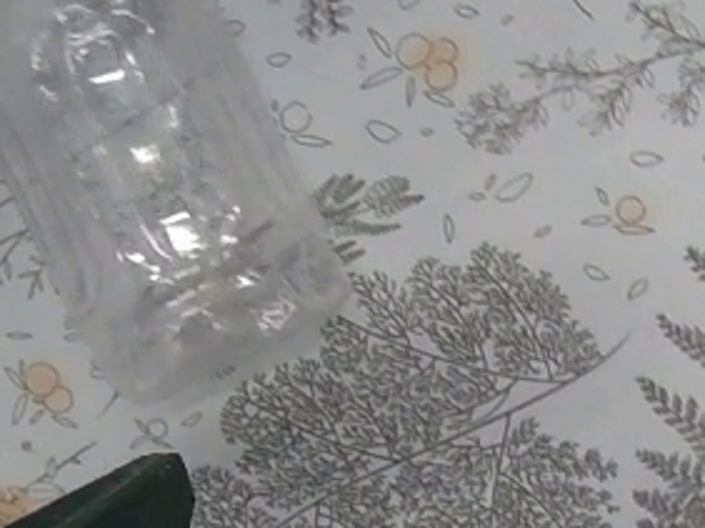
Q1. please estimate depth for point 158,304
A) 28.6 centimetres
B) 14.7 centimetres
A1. A)

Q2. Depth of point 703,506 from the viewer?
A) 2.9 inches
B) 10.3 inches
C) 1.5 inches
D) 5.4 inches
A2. B)

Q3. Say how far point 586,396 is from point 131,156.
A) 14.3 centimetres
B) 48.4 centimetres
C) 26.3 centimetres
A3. A)

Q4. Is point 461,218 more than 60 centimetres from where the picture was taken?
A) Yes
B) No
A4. B)

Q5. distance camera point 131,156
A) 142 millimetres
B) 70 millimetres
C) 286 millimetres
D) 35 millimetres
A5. C)

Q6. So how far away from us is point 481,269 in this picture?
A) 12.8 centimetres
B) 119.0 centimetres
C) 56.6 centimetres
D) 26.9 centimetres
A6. D)

